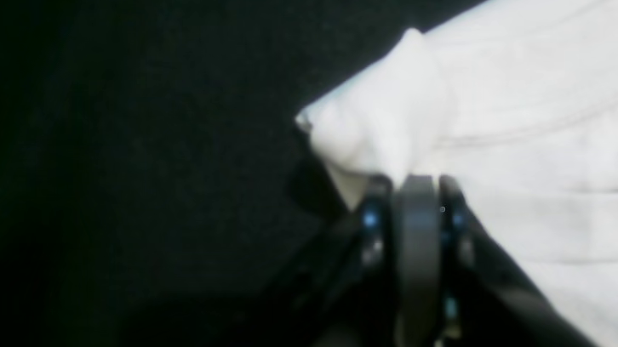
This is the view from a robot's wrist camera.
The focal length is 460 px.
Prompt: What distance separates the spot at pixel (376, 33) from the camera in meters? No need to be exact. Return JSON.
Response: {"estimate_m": 0.14}

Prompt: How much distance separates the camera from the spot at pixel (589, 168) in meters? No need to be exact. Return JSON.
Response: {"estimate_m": 0.13}

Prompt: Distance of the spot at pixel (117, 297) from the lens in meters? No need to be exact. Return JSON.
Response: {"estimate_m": 0.14}

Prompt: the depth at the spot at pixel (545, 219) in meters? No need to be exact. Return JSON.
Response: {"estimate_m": 0.13}

